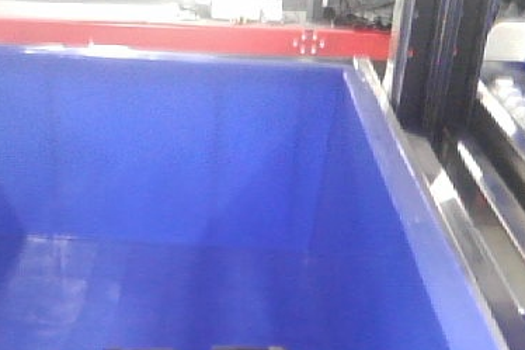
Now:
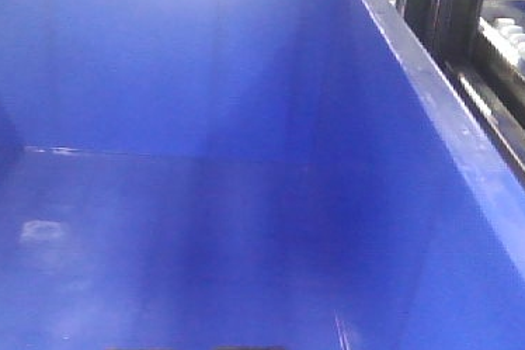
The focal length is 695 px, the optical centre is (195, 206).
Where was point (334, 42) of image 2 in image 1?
[333, 142]
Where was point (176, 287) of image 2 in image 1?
out of view
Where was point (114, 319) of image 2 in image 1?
out of view
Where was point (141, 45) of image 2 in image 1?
[142, 140]
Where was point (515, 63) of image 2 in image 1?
[512, 135]
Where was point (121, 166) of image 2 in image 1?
[122, 256]
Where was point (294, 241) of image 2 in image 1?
[293, 345]
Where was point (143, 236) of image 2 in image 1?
[144, 340]
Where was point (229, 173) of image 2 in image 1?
[229, 264]
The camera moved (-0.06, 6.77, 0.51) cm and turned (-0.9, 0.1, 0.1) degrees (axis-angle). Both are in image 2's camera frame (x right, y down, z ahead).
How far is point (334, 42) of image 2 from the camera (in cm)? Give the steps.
Match in image 1: (333, 142)
Lens distortion: small
Without the rotation = (333, 142) rotated by (0.9, -0.1, -0.1) degrees = (332, 131)
Disparity in y = 131 - 42 = 89 px
Pixels from centre = 131 - 206 = -75 px
Depth = (focal length * move down - pixels from centre * move ahead) / disparity = (695 * 6.77 - (-75) * 0.51) / 89 = (4705.15 - (-38.25)) / 89 = 4743.4 / 89 = 53.3 cm
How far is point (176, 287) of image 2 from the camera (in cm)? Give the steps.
Match in image 1: out of view, so can't triangulate
Depth ~ 45.1 cm
